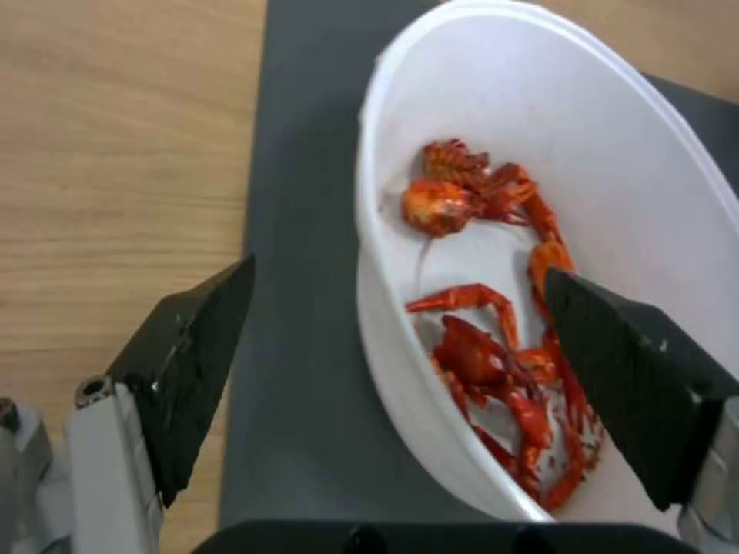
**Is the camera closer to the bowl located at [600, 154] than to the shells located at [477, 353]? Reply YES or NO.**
NO.

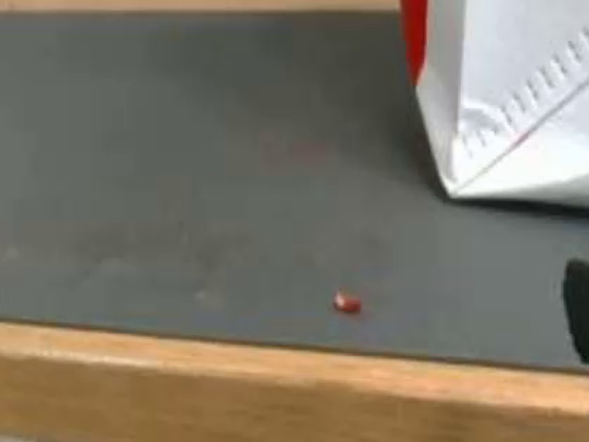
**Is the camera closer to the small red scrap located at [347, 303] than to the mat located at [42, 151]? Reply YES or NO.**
YES.

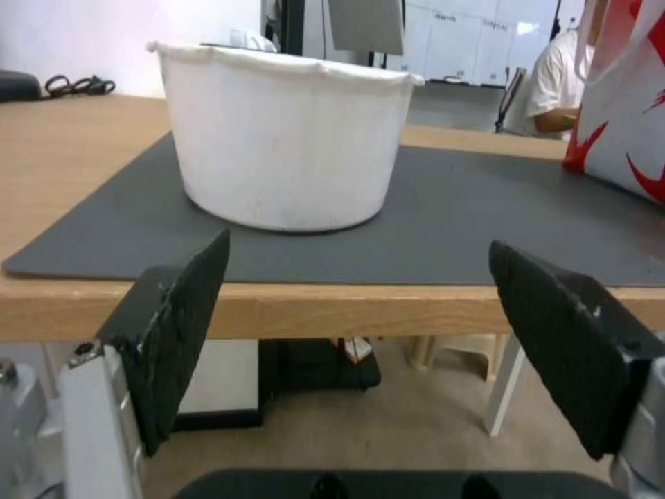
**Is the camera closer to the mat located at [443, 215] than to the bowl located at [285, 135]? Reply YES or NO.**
NO.

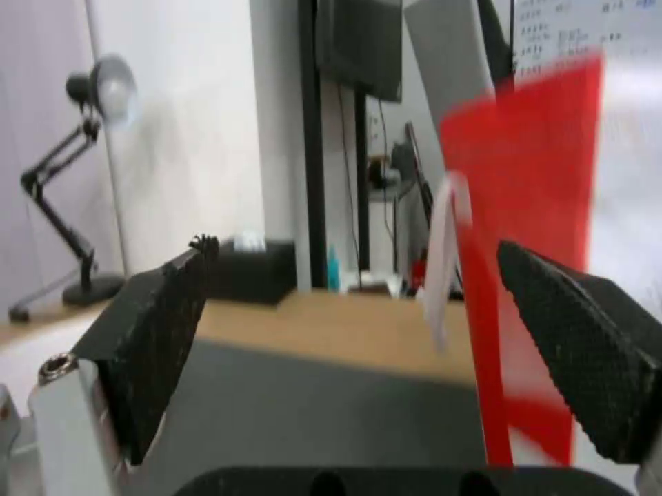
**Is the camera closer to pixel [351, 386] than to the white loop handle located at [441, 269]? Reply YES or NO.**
NO.

